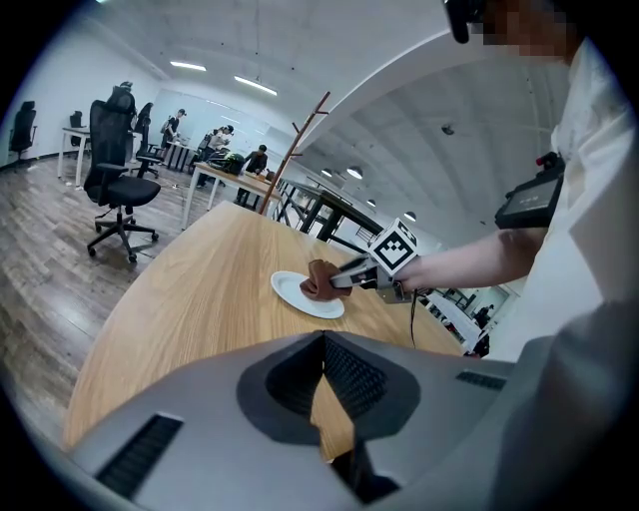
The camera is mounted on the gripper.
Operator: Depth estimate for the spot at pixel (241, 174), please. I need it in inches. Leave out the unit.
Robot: 68
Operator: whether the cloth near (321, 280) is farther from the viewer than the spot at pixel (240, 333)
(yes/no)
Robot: yes
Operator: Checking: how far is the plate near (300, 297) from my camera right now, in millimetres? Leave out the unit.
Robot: 307
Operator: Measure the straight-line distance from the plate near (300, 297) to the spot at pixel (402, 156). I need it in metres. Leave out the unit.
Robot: 4.94
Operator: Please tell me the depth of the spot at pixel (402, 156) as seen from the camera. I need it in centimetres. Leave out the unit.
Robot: 349
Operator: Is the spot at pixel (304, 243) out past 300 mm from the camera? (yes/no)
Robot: yes
